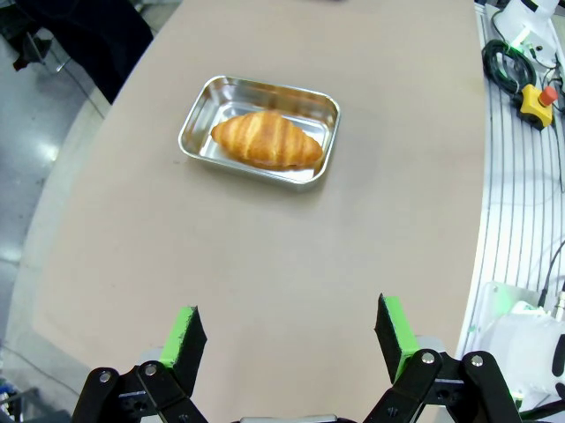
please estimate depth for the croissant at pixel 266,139 ~39.1 cm
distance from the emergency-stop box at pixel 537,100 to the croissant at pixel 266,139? ~63.1 cm
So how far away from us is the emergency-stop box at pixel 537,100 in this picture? ~52.7 cm
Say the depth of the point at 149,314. ~37.7 cm
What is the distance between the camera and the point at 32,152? ~153.4 cm
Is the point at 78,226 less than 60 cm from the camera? Yes
